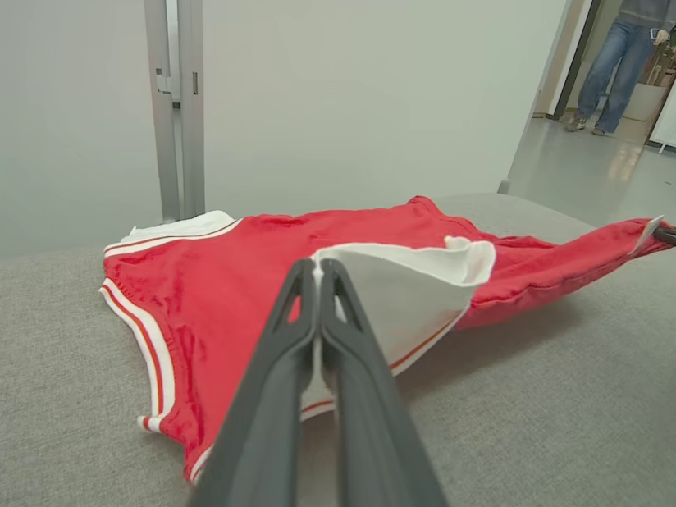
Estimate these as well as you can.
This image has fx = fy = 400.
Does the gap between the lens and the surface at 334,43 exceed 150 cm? No
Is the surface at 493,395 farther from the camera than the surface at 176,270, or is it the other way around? surface at 176,270
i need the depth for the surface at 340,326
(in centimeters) 8.3
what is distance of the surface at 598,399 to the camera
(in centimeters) 31.2
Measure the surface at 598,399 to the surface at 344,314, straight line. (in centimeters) 30.9
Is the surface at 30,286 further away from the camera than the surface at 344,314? Yes
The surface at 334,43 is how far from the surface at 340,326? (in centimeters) 79.1
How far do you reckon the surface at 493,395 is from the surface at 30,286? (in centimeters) 38.0
